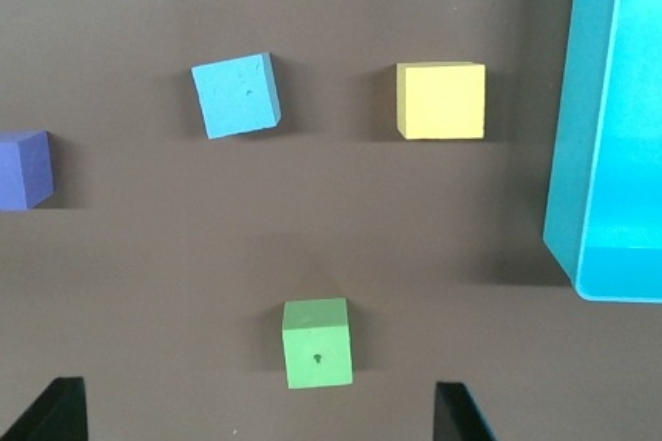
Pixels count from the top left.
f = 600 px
Question: If tape were laid horizontally from the left edge of the picture, which would it reach only using more tape, the light-blue block at (236, 90) or the yellow cube at (440, 94)?
Answer: The yellow cube

Question: In a mirror-image copy of this picture, where would the yellow cube at (440, 94) be relative to the light-blue block at (236, 90): left or right?
Answer: Left

